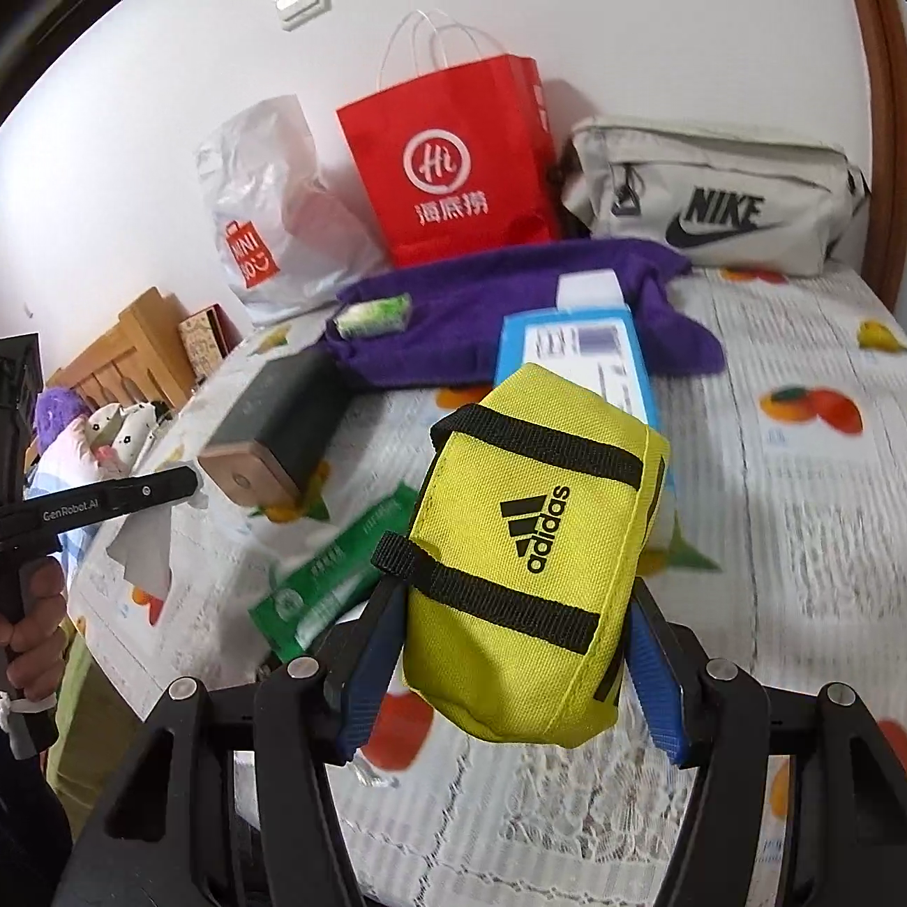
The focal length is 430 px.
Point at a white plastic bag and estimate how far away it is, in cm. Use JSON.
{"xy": [288, 241], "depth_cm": 43.6}
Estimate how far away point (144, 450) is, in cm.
90.4
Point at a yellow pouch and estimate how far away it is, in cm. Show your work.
Position in the image: (517, 559)
Opposite edges: (410, 532), (633, 577)
Size in the image = sqrt((633 - 410)^2 + (577 - 532)^2) = 227 px
Real size: about 6.3 cm
Depth = focal length * real size / size in the image = 430 * 6.3 / 227 = 11.9 cm
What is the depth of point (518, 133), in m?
0.364
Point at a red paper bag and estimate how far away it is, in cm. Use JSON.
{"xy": [451, 149], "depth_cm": 38.9}
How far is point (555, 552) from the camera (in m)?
0.110
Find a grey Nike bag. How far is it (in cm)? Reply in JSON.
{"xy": [734, 197], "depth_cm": 34.3}
